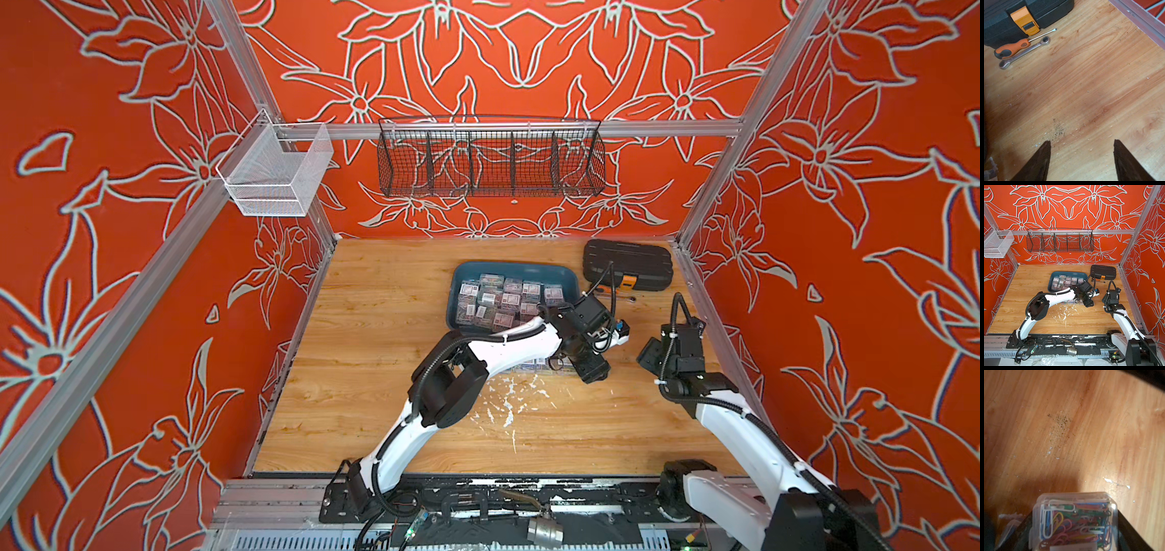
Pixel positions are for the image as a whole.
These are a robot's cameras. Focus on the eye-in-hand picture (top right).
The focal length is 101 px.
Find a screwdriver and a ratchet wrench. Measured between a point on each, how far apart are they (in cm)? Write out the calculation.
Screwdriver: at (1014, 47), depth ≈ 24.1 cm
Ratchet wrench: at (1024, 52), depth ≈ 24.6 cm
Difference across the image ≈ 2.2 cm
Depth difference = 24.6 − 24.1 = 0.5 cm
Total distance = √(difference across the image² + depth difference²) = √(2.2² + 0.5²) = 2.3 cm
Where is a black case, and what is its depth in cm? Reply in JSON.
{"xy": [995, 20], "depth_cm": 20.6}
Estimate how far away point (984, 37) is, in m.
0.222
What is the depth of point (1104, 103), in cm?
18.3
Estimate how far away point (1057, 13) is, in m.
0.237
